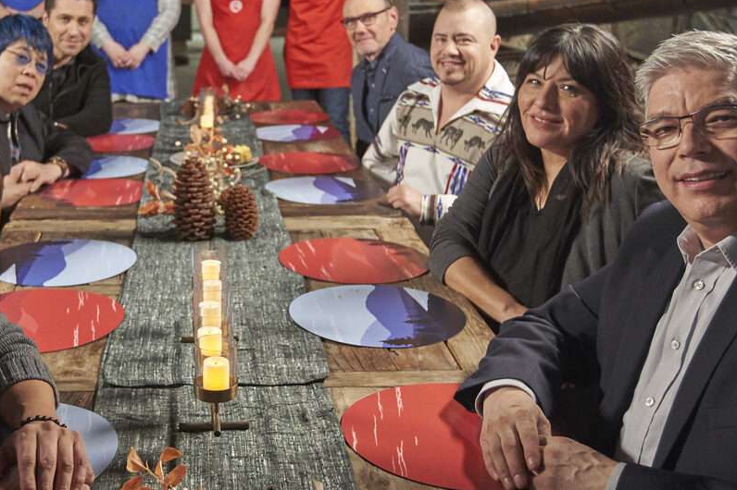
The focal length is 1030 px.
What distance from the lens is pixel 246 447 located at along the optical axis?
5.21ft

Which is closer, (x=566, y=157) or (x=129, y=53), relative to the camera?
(x=566, y=157)

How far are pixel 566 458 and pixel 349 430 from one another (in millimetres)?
327

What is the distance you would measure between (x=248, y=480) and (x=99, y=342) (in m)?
0.60

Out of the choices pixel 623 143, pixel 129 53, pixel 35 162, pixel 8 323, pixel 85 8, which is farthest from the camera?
pixel 129 53

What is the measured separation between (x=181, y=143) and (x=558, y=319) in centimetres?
222

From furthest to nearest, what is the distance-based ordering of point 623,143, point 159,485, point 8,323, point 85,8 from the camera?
point 85,8, point 623,143, point 8,323, point 159,485

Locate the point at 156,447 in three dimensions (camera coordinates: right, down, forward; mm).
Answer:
(-329, 312, 1585)

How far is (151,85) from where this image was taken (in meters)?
5.44

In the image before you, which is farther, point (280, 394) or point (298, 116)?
point (298, 116)

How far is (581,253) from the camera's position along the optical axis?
2.41m

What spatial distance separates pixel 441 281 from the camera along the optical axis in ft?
7.88

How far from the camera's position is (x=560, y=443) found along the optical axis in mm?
1566

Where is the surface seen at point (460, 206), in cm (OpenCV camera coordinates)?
(22, -10, 262)

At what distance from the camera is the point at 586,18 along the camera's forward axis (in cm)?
580

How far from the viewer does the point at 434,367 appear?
1934mm

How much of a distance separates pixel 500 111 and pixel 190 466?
1990mm

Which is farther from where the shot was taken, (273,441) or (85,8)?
(85,8)

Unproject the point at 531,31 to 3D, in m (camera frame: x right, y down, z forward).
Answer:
(1.02, -1.36, 6.63)

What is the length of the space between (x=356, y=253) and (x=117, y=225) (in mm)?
697

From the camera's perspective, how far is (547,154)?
8.19 feet

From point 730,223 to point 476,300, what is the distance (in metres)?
0.74

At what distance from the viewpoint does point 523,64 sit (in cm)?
245
